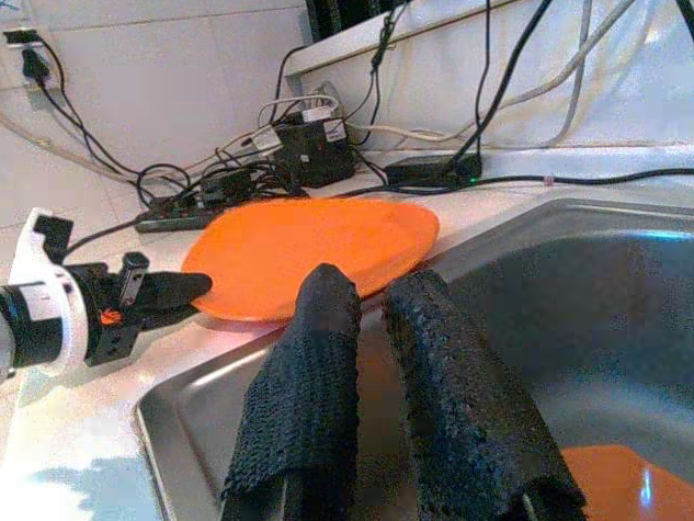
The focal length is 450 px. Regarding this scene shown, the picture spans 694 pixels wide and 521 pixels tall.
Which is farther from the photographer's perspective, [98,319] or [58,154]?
[58,154]

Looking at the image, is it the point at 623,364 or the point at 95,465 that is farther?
the point at 623,364

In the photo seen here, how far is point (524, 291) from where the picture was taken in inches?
14.41

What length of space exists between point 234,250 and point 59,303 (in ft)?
0.588

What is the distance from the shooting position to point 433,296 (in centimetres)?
8.5

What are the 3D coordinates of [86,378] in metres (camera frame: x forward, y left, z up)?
(0.299, 0.179, -0.081)

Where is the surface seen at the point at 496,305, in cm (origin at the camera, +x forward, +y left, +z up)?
(35.9, -12.2, -3.7)

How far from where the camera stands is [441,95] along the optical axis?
0.599 meters

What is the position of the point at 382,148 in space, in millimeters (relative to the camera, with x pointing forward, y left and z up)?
(740, -59, 190)

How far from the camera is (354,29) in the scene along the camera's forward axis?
2.228 feet

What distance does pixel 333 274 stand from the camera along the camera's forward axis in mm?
96

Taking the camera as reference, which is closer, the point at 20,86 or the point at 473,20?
the point at 473,20

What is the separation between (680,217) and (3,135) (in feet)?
2.854

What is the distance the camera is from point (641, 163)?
16.37 inches

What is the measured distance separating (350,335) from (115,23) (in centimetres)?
85.2

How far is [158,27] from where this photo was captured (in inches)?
29.66

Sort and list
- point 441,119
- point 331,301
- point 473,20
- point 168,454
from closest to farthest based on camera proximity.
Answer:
point 331,301, point 168,454, point 473,20, point 441,119

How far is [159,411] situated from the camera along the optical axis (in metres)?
0.244

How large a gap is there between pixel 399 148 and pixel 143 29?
0.488 meters

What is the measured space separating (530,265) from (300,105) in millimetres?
632

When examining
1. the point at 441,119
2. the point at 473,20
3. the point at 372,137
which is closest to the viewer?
the point at 473,20

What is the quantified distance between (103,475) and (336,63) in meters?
0.738

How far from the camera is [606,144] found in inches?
17.61
